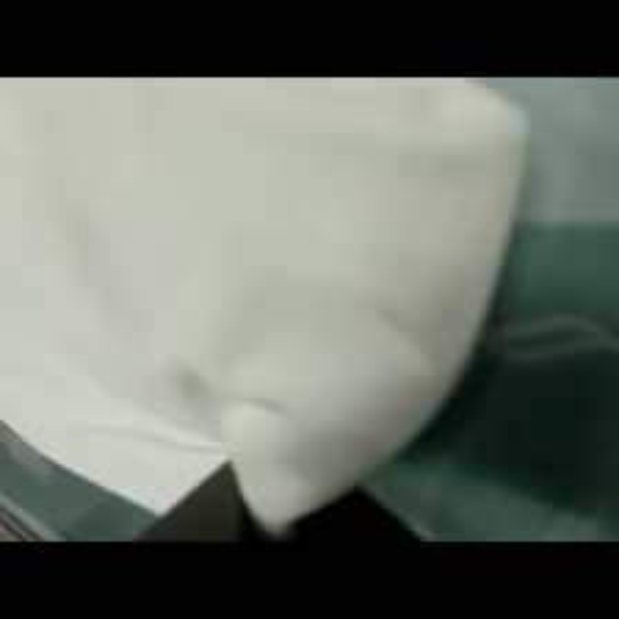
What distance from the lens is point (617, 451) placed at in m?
0.12

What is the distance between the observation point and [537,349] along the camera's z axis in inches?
4.68

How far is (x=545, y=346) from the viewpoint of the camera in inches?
4.64

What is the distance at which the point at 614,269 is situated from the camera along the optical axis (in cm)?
10.3

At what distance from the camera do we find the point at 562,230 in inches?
4.20

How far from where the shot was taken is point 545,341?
4.62 inches

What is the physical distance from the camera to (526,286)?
0.12 meters
